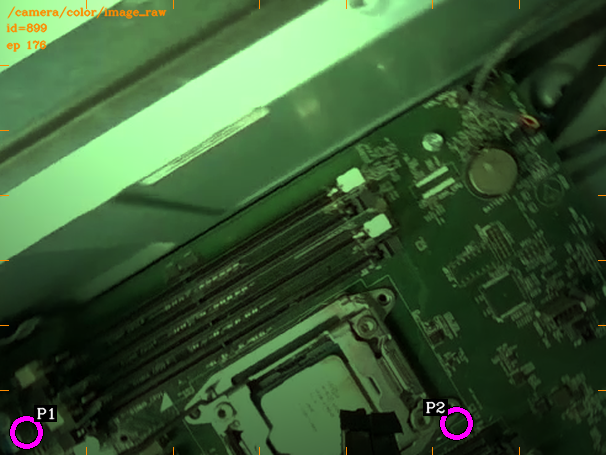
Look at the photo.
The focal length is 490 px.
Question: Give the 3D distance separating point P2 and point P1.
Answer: 18.3 centimetres

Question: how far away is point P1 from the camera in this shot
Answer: 21.0 centimetres

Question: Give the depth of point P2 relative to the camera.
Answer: 20.4 centimetres

